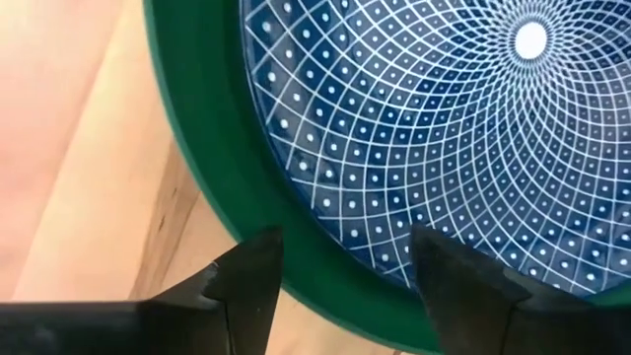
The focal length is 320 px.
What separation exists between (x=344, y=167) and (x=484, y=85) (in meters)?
0.070

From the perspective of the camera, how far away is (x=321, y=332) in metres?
0.153

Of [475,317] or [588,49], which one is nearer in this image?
[475,317]

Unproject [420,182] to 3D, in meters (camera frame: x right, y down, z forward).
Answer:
(0.045, 0.001, 0.139)

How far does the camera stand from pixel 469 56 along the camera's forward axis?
133 mm

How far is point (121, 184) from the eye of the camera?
13.0cm

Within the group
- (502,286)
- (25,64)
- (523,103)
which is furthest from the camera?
(523,103)

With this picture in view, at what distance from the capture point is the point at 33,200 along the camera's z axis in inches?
5.03

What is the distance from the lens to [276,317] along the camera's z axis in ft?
0.487

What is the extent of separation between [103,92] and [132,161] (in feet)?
0.093

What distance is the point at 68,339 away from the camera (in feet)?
0.115

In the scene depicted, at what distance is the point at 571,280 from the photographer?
5.83 inches

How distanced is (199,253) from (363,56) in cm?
10.8

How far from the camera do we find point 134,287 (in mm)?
139

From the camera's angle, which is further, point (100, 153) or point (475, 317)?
point (100, 153)

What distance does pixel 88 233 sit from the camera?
133mm

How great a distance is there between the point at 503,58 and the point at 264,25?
101 mm

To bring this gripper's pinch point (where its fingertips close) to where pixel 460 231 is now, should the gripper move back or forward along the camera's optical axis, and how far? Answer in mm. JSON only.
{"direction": "forward", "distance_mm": 35}

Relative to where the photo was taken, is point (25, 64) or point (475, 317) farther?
point (25, 64)

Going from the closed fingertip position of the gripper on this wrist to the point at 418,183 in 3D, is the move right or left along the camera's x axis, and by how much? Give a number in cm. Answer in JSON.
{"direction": "right", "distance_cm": 3.3}

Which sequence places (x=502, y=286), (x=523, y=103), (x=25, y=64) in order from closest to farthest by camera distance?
(x=502, y=286)
(x=25, y=64)
(x=523, y=103)

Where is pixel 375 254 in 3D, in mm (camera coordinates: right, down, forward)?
(24, 32, 138)

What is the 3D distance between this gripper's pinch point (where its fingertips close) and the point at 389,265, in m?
0.040

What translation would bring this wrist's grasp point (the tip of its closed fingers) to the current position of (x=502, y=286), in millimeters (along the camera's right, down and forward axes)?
(27, 2, -46)

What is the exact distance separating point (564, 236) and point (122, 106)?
0.201m

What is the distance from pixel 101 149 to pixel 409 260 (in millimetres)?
136

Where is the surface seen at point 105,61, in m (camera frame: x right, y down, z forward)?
(-0.081, -0.045, 0.121)
